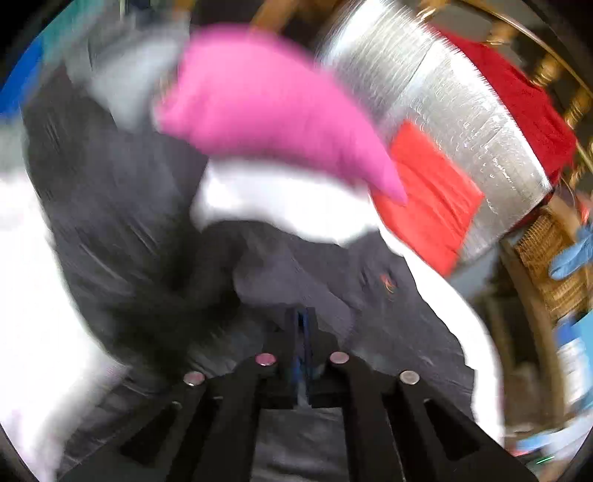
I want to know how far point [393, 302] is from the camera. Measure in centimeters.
30.6 centimeters
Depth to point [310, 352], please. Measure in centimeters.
8.1 centimeters
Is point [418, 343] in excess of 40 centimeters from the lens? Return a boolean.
false
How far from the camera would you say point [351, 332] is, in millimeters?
237 millimeters
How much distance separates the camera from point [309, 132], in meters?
0.250 meters
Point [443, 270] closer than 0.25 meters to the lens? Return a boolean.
false
